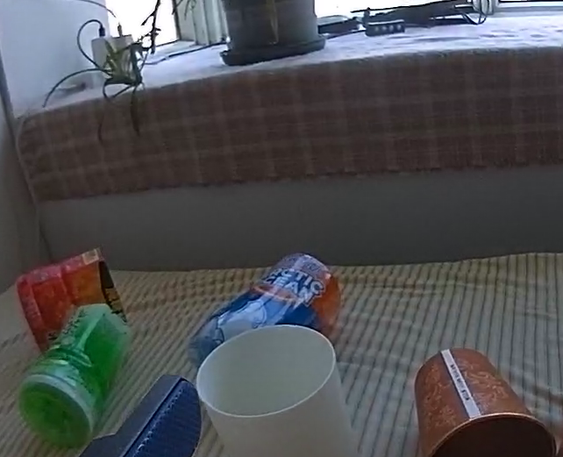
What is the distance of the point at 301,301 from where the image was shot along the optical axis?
40.1 cm

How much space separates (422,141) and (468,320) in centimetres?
22.4

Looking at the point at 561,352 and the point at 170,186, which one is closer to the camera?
the point at 561,352

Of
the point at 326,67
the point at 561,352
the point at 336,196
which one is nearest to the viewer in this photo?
the point at 561,352

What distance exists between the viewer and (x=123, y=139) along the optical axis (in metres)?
0.673

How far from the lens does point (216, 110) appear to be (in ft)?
2.028

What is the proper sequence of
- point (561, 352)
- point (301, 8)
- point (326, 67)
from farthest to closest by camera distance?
point (301, 8) > point (326, 67) > point (561, 352)

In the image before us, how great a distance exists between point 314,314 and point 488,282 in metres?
0.164

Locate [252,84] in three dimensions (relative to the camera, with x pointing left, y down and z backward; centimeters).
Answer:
(3.6, -16.0, -59.3)

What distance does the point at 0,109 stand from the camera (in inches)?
27.79

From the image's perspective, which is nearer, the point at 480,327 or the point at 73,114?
the point at 480,327

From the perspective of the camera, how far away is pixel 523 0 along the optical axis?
3.602 ft

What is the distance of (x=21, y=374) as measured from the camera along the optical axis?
461 mm

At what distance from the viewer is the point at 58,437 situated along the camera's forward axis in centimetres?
36.2

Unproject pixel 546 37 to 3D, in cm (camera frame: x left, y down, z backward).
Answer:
(-30.4, -23.1, -55.4)

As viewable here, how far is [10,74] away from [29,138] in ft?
0.338

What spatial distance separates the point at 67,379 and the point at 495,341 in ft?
1.045

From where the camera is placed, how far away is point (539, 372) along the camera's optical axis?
335mm

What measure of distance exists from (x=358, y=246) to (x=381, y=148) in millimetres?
120

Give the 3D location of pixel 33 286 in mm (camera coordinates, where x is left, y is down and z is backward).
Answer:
(228, 51, -453)

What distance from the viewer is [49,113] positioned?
693 millimetres

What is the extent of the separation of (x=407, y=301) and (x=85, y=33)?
2.337 feet

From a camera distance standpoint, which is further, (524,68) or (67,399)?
(524,68)
